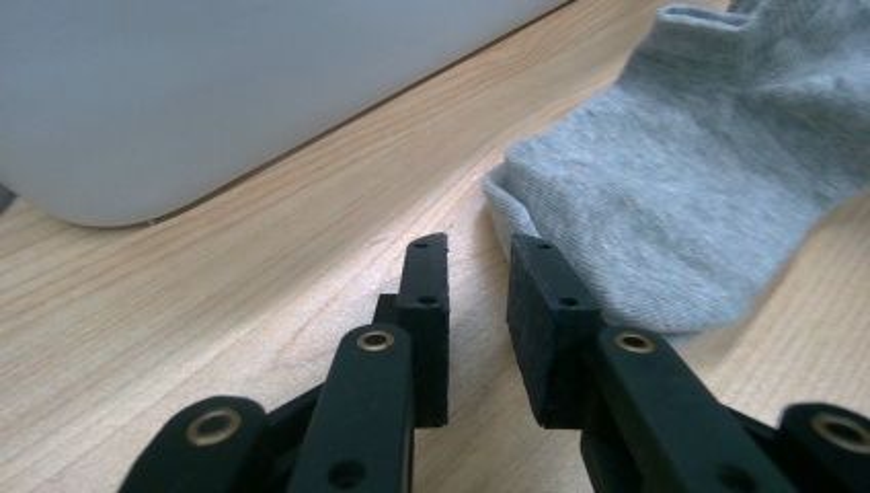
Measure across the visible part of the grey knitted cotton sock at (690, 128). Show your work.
Actual size ≈ 7.6 cm
Opposite edges: (626, 69), (804, 233)
Size in the image = sqrt((804 - 626)^2 + (233 - 69)^2) = 242 px
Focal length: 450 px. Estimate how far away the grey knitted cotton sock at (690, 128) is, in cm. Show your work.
Distance = focal length * actual size / size in the image = 450 * 7.6 / 242 = 14.1 cm
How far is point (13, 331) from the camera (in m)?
0.109
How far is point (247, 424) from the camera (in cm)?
5.5
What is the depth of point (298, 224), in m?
0.132
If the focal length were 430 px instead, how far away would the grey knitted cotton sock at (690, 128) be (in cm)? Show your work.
Distance = focal length * actual size / size in the image = 430 * 7.6 / 242 = 13.5 cm
